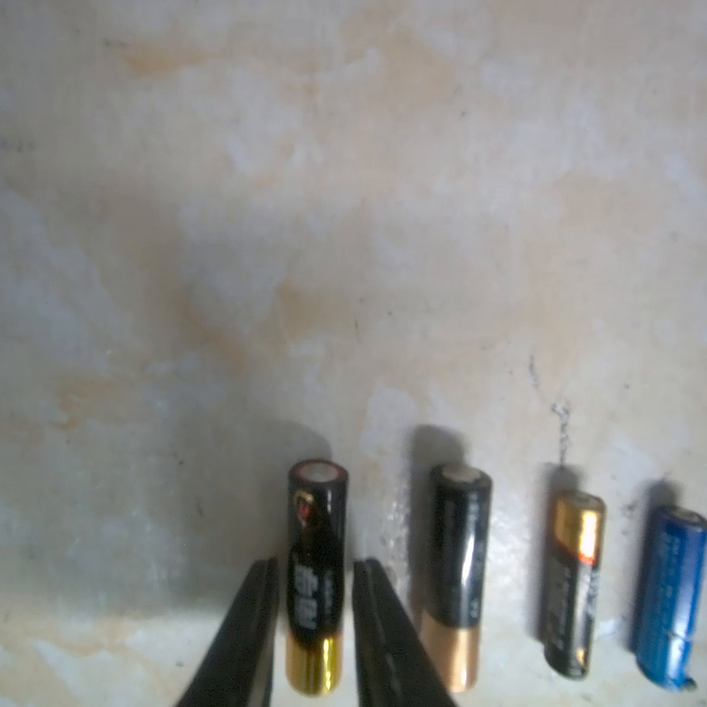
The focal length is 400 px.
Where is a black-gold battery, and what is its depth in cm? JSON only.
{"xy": [318, 508], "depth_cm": 8.6}
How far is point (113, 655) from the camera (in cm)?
10.1
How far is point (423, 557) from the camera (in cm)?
10.2
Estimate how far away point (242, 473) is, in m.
0.097
